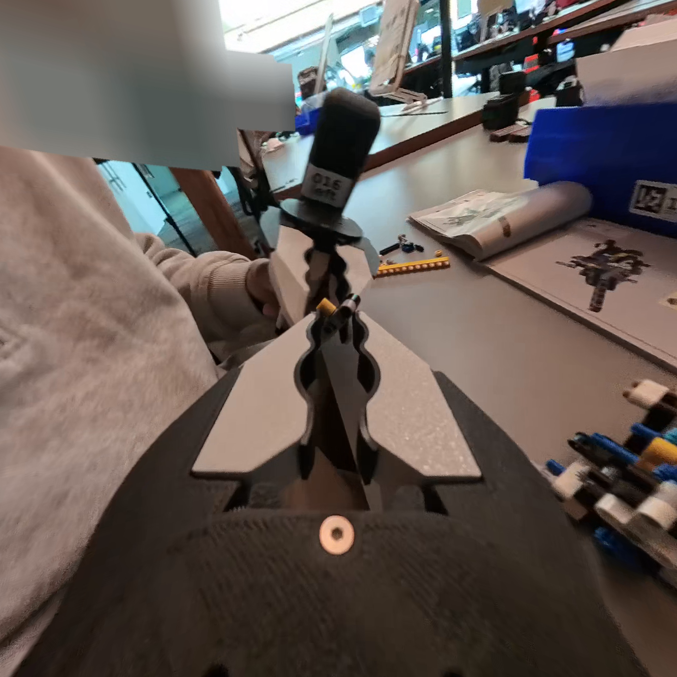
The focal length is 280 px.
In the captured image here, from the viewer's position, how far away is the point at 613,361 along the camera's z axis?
0.189 m

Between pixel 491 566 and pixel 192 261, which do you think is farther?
pixel 192 261

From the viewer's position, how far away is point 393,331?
277 mm

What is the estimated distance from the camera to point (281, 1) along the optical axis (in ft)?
13.885

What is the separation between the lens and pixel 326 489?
18.8 cm

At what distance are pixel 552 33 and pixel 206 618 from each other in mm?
2878

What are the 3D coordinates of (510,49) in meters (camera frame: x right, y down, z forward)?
(1.200, -2.017, 1.982)

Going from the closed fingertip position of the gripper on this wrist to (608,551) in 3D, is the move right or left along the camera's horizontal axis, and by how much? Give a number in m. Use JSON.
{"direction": "right", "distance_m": 0.113}

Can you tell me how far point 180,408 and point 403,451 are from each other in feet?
0.624

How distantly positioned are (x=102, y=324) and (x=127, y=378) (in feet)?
0.153

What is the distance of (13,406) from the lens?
6.00 inches

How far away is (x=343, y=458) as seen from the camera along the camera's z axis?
0.660 feet

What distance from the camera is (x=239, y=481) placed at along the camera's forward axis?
0.205ft

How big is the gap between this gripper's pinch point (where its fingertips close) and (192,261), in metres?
0.274

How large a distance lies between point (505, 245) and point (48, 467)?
39.8 centimetres

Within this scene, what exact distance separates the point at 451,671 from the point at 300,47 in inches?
256.15

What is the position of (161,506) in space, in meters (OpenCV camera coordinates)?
(-0.036, 0.034, 0.058)

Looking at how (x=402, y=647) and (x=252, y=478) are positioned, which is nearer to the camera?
(x=402, y=647)

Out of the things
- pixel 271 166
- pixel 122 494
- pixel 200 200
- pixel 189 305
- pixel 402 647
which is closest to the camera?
pixel 402 647

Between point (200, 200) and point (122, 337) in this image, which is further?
point (200, 200)

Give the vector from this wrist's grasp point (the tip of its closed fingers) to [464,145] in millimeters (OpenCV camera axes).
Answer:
(293, -435, 510)

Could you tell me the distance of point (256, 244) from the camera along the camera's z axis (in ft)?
8.671

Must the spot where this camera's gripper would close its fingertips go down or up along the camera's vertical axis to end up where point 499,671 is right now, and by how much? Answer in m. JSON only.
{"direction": "down", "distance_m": 0.058}

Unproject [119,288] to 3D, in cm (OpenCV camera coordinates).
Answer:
(-17.4, -4.0, 22.5)

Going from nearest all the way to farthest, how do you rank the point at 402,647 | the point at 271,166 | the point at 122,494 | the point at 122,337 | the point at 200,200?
the point at 402,647, the point at 122,494, the point at 122,337, the point at 271,166, the point at 200,200

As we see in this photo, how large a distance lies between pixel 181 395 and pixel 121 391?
35 millimetres

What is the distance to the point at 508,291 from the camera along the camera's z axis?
268 mm
